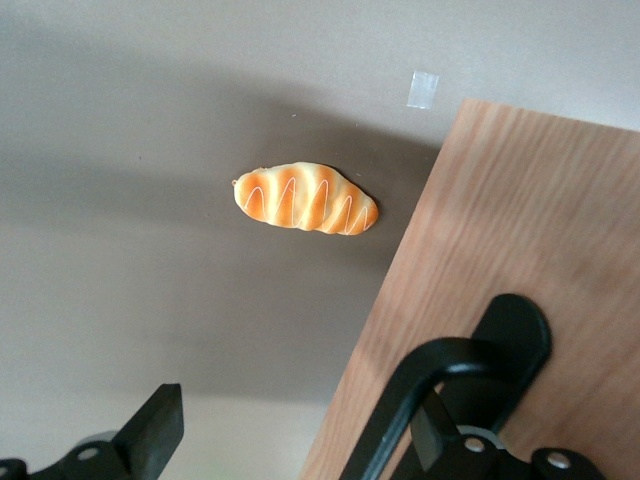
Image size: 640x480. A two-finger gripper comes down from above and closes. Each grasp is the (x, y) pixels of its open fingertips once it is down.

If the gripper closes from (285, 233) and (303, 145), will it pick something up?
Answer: Yes

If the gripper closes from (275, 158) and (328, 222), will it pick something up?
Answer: No

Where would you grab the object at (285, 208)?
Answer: [[299, 233], [320, 150]]

